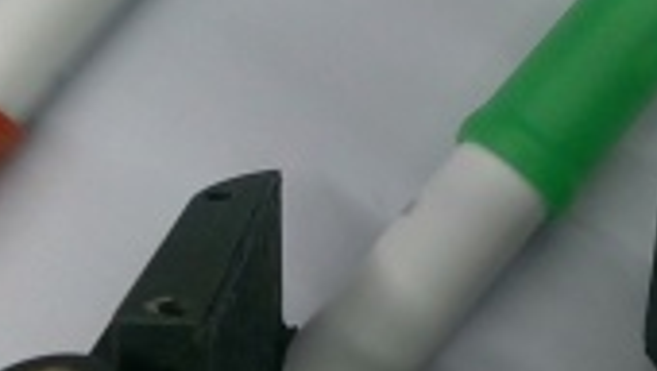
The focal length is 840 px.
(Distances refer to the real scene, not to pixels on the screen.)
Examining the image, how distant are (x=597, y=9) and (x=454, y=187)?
1.21 inches

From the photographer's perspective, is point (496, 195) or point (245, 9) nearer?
point (496, 195)

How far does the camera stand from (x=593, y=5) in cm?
10.8

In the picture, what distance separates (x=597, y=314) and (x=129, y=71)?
7.7 centimetres

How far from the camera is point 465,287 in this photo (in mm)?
103

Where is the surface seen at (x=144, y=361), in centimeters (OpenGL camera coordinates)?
(-1.4, -1.4, -6.7)

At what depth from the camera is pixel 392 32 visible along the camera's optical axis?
0.124 metres

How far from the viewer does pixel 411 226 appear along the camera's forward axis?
10.3cm

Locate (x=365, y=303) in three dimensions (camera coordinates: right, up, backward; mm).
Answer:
(5, -14, -103)

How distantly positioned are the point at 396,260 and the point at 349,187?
0.019 meters

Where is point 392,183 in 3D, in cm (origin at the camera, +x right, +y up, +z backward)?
(0.9, 0.0, -11.6)

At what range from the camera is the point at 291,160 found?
0.121 meters

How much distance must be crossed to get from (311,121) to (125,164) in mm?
28

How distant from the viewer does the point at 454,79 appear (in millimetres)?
120

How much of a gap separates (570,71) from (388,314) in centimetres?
3.8

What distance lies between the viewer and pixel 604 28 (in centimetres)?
10.6

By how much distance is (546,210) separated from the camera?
0.105 m

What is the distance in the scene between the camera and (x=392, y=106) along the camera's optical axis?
12.0 cm

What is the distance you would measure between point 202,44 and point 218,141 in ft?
0.053
